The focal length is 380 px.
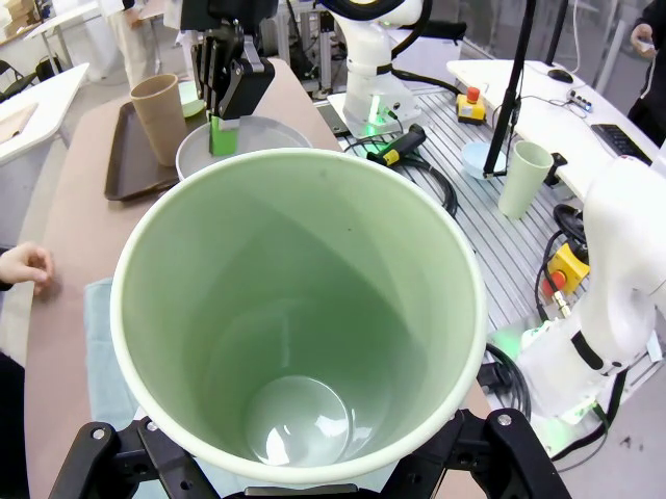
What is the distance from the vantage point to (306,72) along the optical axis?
2.346 m

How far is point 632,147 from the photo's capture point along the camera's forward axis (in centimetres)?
85.8

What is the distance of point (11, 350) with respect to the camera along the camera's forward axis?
1.317 m

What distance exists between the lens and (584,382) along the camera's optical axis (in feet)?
1.326

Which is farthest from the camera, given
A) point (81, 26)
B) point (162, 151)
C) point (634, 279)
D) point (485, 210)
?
point (81, 26)

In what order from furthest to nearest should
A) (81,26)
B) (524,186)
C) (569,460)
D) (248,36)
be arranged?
(81,26)
(524,186)
(569,460)
(248,36)

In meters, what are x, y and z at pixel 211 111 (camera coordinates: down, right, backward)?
(-0.125, -0.097, -0.298)

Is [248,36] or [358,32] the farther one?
[358,32]

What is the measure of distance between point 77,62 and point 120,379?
3882mm

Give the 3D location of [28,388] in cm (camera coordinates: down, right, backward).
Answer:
(18.7, -42.4, -39.7)

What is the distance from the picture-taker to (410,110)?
98.8 cm

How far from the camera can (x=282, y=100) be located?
808 millimetres

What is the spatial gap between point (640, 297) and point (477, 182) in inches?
22.59

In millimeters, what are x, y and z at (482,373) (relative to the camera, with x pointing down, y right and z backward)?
(183, 247, -541)

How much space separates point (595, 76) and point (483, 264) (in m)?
2.643

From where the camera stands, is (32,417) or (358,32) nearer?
(32,417)

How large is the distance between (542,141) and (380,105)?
45.0cm

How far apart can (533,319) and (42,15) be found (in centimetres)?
441.2

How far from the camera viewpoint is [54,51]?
8.591ft

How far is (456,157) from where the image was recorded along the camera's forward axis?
90.1 cm

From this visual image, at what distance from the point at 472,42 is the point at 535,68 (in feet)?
9.668

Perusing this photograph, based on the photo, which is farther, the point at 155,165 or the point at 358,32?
the point at 358,32

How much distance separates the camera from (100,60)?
292.4cm
